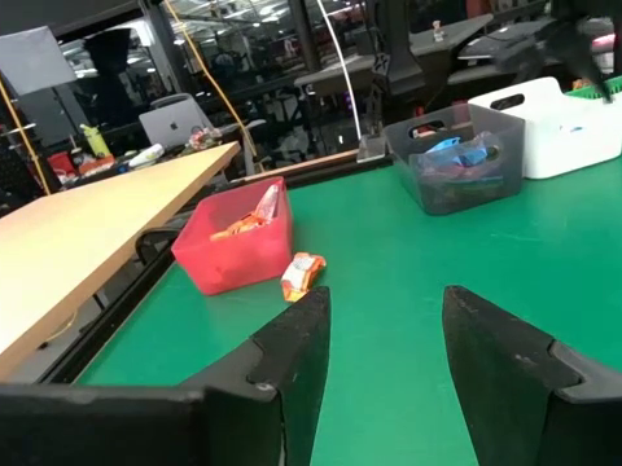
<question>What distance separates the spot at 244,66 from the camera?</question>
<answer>Somewhere near 284.2 centimeters.</answer>
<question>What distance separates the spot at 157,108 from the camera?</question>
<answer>Somewhere near 234.4 centimeters.</answer>
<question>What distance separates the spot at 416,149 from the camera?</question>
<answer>Somewhere near 66.2 centimeters.</answer>
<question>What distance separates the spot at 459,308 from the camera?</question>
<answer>Somewhere near 9.1 centimeters.</answer>
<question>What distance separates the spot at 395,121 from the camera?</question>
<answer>Somewhere near 70.7 centimeters.</answer>
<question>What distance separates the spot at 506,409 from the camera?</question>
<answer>Somewhere near 7.0 centimeters.</answer>
